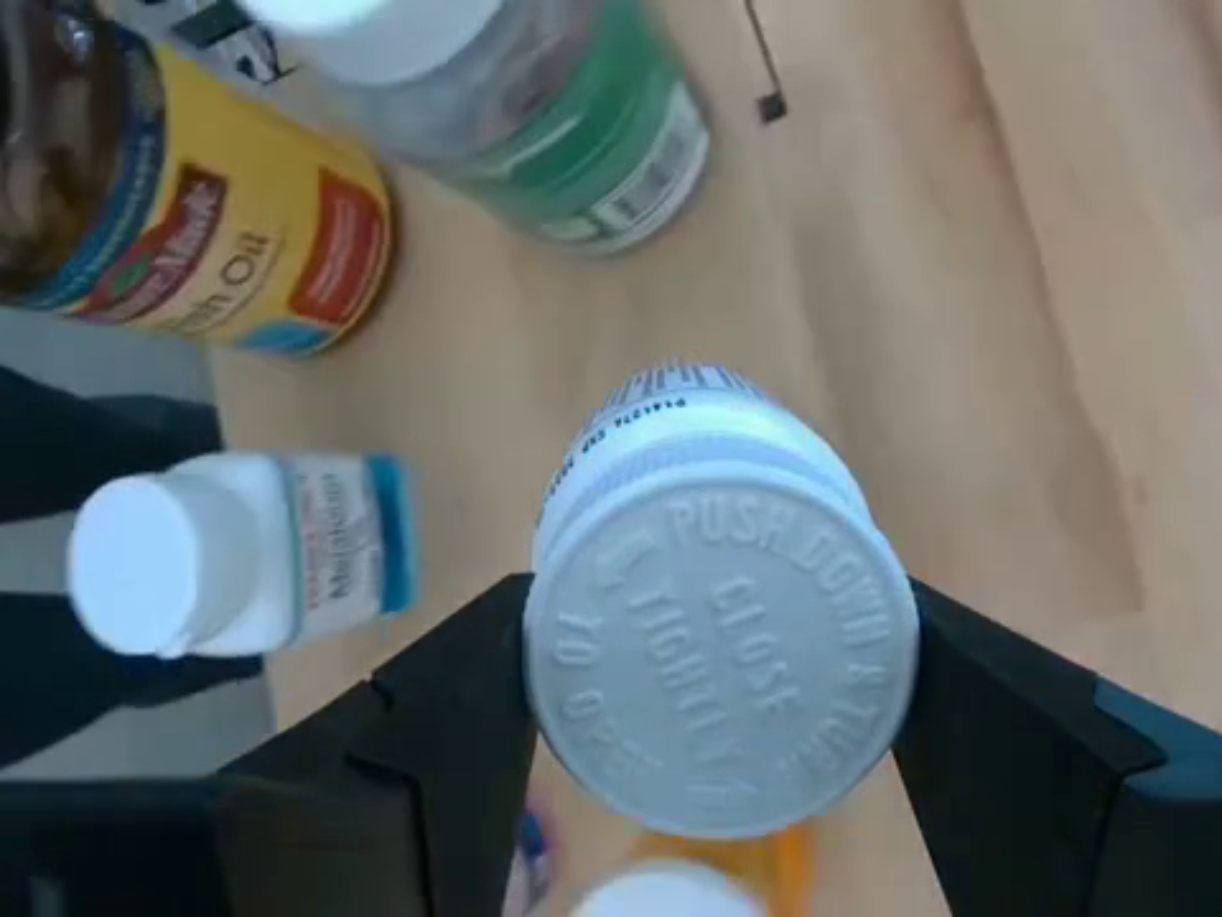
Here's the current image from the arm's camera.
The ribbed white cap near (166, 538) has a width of 4.0 cm.
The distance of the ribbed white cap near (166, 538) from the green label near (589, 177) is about 12.0 cm.
